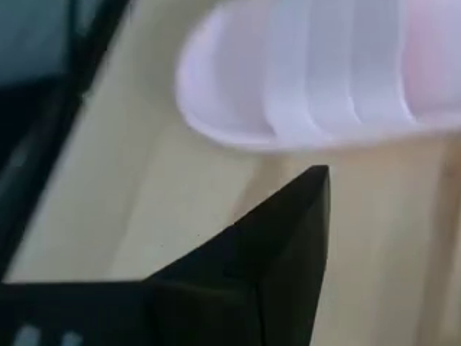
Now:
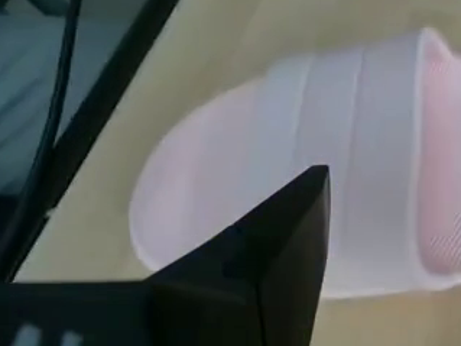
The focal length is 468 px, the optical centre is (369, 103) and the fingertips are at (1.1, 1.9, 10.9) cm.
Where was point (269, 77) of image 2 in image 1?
out of view
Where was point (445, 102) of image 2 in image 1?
[417, 7]
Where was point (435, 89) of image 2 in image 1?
out of view
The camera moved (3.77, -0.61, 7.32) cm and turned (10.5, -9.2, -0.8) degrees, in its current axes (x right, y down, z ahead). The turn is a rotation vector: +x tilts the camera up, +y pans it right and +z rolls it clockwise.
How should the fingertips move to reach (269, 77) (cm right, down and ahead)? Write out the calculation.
In image 1: out of view, so can't triangulate
Estimated depth ≈ 19.5 cm
Right of the camera = (x - centre x) · depth / focal length = (269 - 369) · 19.5 / 468 = -4.2 cm
Down from the camera = (y - centre y) · depth / focal length = (77 - 103) · 19.5 / 468 = -1.1 cm
Offset = (right, down, depth) - fingertips = (-4.2, -1.1, 19.5) - (1.1, 1.9, 10.9) = (-5.3, -3.0, 8.6) cm
Would the fingertips close on that exact spot? no
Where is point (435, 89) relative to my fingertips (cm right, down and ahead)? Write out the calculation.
In image 1: out of view, so can't triangulate
Estimated depth ≈ 19.2 cm
Right of the camera = (x - centre x) · depth / focal length = (435 - 369) · 19.2 / 468 = 2.7 cm
Down from the camera = (y - centre y) · depth / focal length = (89 - 103) · 19.2 / 468 = -0.6 cm
Offset = (right, down, depth) - fingertips = (2.7, -0.6, 19.2) - (1.1, 1.9, 10.9) = (1.6, -2.5, 8.3) cm
Would the fingertips close on that exact spot? no
